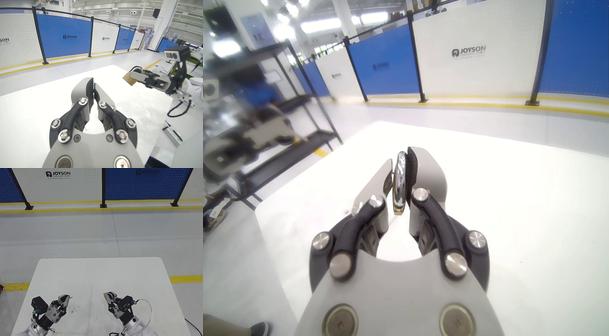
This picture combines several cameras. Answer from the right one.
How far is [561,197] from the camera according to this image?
26.8cm

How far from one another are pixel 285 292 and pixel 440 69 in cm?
249.7

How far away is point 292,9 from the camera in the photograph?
317.7 cm

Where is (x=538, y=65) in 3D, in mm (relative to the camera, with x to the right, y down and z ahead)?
(1403, -995, 1425)

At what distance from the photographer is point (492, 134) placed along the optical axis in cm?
142.2

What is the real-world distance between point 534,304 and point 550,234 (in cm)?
11.2

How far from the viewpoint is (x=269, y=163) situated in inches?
43.73

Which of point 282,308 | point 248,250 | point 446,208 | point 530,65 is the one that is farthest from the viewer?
point 530,65

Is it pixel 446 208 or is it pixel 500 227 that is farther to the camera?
pixel 446 208

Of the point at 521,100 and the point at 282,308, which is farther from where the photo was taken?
the point at 521,100

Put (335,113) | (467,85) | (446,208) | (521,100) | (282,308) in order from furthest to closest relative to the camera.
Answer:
(335,113) → (467,85) → (521,100) → (282,308) → (446,208)

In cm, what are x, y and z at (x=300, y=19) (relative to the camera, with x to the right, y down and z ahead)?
(-239.6, -338.6, 330.7)

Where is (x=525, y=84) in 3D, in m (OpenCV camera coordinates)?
(1.381, -0.879, 1.612)

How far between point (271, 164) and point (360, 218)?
137.3 centimetres

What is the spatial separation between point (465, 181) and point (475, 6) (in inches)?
81.44

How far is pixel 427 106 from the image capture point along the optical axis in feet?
7.433

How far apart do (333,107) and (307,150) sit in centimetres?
319.7

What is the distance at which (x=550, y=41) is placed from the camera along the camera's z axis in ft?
4.135

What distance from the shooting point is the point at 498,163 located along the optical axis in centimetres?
37.2

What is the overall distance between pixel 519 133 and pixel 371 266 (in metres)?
1.698

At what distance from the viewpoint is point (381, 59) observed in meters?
2.533

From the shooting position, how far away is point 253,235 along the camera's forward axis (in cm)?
127.2

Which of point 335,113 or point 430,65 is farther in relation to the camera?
point 335,113
